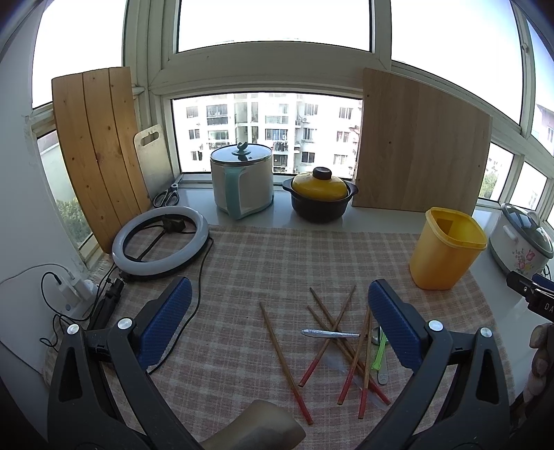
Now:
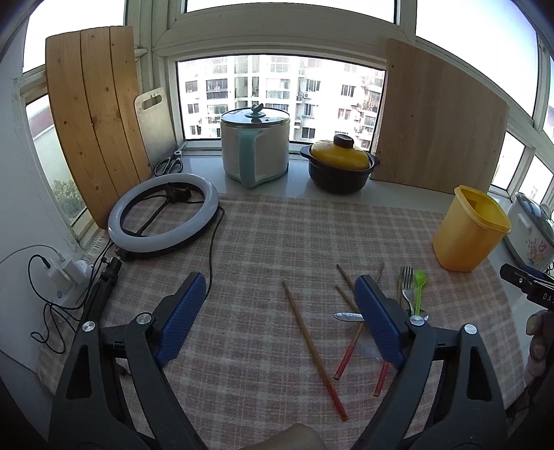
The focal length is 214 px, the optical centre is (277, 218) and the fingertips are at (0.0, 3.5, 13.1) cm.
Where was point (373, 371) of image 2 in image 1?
[339, 382]
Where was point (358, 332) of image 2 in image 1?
[324, 347]
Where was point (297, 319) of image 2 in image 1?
[270, 334]
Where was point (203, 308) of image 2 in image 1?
[192, 323]
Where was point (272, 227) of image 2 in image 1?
[254, 256]
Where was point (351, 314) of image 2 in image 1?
[317, 331]
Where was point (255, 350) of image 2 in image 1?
[233, 359]
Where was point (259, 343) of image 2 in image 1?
[236, 353]
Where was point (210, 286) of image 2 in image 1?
[198, 305]
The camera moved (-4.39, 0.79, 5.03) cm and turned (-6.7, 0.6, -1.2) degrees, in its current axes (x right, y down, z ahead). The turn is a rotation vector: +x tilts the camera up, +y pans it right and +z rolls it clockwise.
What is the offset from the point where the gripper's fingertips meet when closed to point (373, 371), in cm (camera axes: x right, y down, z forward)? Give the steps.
Same point in image 1: (339, 382)
Lens distortion: too large to triangulate
Depth by eye: about 20.3 cm
Right of the camera: about 12.4 cm
Down from the camera: about 19.8 cm
From the fingertips = (right, down, depth) - fingertips = (12.4, 19.8, 20.3) - (0.0, 3.5, 13.1) = (12.4, 16.3, 7.2) cm
Would the fingertips close on that exact spot? no
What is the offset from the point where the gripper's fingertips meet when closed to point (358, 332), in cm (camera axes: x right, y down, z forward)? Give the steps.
Same point in image 1: (324, 347)
Lens distortion: too large to triangulate
Depth by eye: about 23.5 cm
Right of the camera: about 10.6 cm
Down from the camera: about 14.9 cm
From the fingertips = (right, down, depth) - fingertips = (10.6, 14.9, 23.5) - (0.0, 3.5, 13.1) = (10.6, 11.4, 10.4) cm
Would the fingertips close on that exact spot? no
